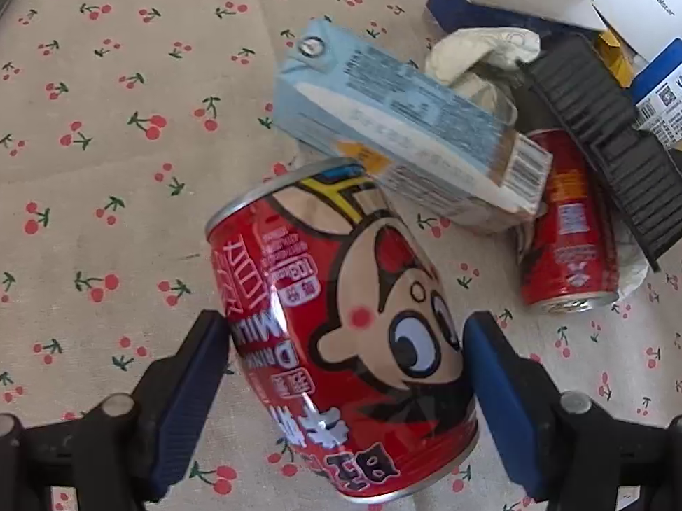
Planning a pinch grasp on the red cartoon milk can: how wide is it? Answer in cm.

5.7 cm

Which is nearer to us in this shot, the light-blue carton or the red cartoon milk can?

the red cartoon milk can

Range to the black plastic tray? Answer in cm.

18.2 cm

